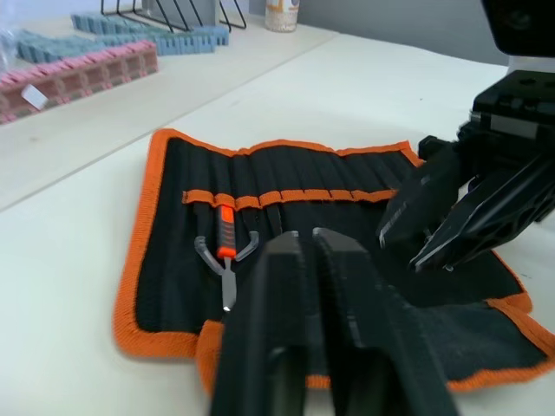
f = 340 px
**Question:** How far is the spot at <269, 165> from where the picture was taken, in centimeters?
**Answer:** 25

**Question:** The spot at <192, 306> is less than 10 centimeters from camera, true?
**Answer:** No.

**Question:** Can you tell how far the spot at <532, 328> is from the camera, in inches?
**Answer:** 6

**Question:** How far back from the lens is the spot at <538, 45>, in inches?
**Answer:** 5

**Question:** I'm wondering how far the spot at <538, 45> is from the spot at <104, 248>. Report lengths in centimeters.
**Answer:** 22

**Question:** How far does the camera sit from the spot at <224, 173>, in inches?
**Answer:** 9

